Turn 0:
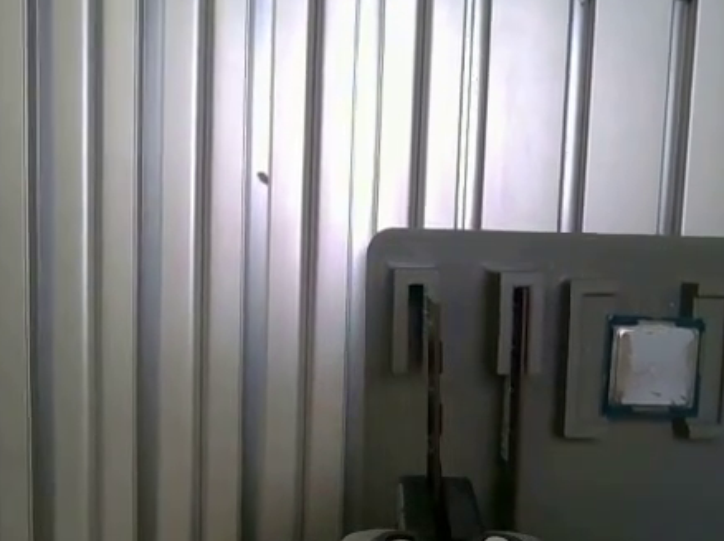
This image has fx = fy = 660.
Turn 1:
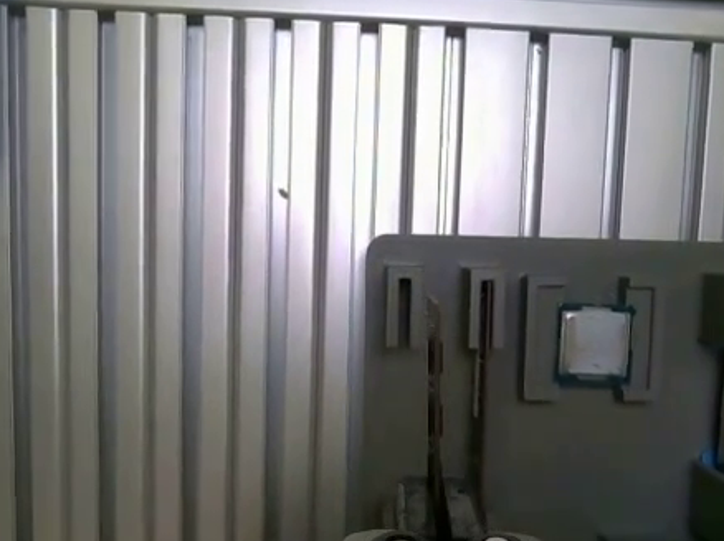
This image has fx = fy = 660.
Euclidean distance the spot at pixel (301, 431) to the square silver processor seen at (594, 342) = 143 mm.
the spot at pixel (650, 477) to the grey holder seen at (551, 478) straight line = 49 mm.
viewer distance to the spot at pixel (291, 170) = 310 mm.
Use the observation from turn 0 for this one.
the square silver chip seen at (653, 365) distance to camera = 228 mm.
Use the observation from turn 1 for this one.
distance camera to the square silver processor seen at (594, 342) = 290 mm.
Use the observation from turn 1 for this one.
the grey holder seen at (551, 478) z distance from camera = 302 mm.
